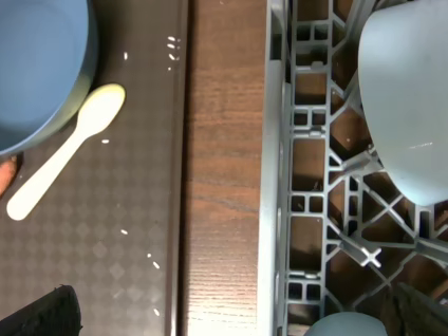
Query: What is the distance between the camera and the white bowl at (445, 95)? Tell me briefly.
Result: 151 millimetres from the camera.
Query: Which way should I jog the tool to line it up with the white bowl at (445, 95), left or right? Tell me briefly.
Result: Right, no doubt.
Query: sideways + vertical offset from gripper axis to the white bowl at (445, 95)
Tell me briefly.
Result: It's 97 millimetres to the right and 46 millimetres up.
